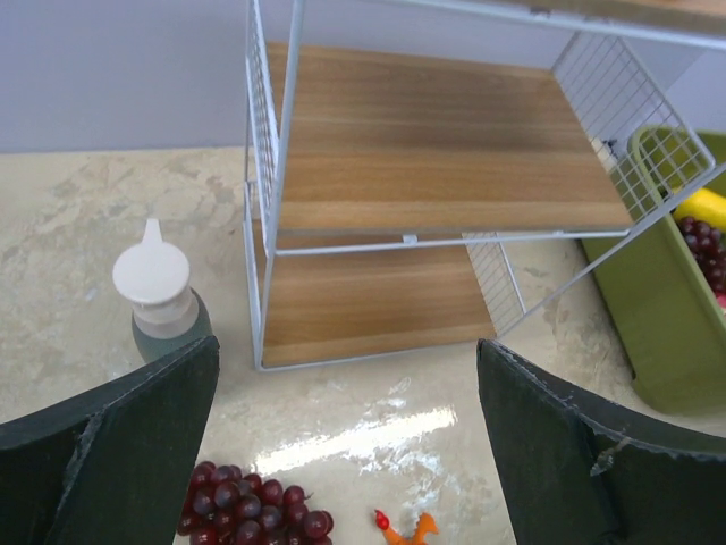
- Determine the left-right offset of the orange plastic creature from the fingertips. Measure in inches.
- Right 2.4 in
- Estimate the distance between the camera and the bottle. Measure in inches.
- 12.5 in
- What's the z-distance of the orange plastic creature from the camera? Measure in inches.
- 16.4 in
- Is the white cap still farther away than 3 in along the line the tool tip is pointing? (yes/no)
- Yes
